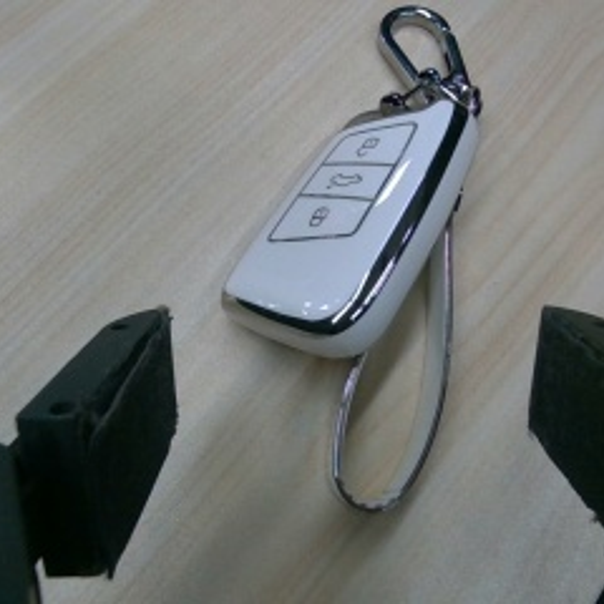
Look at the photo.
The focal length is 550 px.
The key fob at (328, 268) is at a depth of 11.5 cm.
